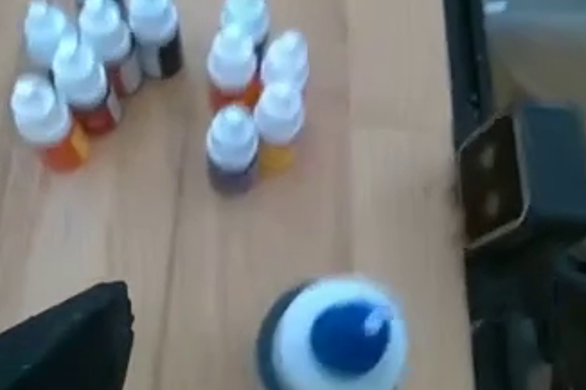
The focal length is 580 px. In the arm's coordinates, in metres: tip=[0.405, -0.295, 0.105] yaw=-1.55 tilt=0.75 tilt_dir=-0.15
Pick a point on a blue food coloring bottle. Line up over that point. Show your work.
Blue food coloring bottle: at (331, 349)
Spot straight below the gripper: (329, 299)
Error right in the picture ≈ 0.000 m
Error up in the picture ≈ -0.010 m
Picture right, in the arm's axes = (cos(yaw), sin(yaw)) = (cos(-1.55), sin(-1.55)) = (0.021, -1.000)
Picture up, in the arm's axes = (-sin(yaw), cos(yaw)) = (1.000, 0.021)
Move = error right × picture right + error up × picture up = 0.000 × (0.021, -1.000) + (-0.010) × (1.000, 0.021) = (-0.010, 0.000) m
Goal = tip + move = (0.405, -0.295) + (-0.010, 0.000) = (0.395, -0.295) m
Distance to move = √((-0.010)² + 0.000²) = 0.010 m
Already lined up (within 0.02 m)? 0.010 < 0.02, so yes
